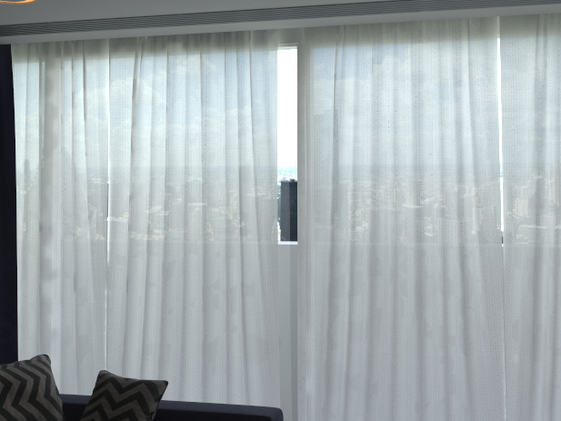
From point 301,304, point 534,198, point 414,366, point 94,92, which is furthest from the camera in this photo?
point 94,92

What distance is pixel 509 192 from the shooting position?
14.0 feet

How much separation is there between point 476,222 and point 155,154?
1.99 meters

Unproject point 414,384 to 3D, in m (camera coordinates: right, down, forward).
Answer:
(0.74, 0.96, 4.46)

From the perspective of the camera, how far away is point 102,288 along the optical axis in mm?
5118

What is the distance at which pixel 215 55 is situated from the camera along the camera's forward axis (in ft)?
16.0

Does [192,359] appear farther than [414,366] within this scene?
Yes

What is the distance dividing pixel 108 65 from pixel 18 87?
25.1 inches

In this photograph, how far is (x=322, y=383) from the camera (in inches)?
182

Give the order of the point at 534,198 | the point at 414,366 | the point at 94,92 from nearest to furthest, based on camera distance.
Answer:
the point at 534,198, the point at 414,366, the point at 94,92

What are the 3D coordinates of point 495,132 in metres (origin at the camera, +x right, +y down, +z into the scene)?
(1.17, -0.42, 4.27)

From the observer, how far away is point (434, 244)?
4435 mm

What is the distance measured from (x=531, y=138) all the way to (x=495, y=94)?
12.3 inches

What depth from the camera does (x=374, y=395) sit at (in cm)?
451

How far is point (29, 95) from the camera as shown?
5253 millimetres

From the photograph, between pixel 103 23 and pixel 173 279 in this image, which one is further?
pixel 173 279

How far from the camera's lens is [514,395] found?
4294 mm

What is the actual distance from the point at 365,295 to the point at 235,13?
1.72m

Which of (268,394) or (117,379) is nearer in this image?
(117,379)

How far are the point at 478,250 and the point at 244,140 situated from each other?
151 cm

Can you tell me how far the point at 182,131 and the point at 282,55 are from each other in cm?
77

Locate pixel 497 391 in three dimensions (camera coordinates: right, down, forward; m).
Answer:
(1.17, 0.97, 4.31)

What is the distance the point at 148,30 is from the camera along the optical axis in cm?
469
